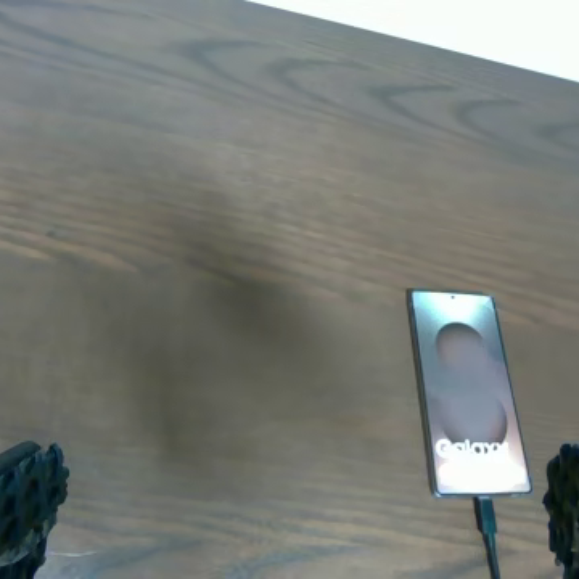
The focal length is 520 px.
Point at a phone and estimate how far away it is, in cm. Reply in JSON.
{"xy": [468, 404], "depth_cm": 40.1}
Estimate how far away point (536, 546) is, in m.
0.370
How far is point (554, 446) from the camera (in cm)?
40.9
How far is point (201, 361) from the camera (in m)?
0.373
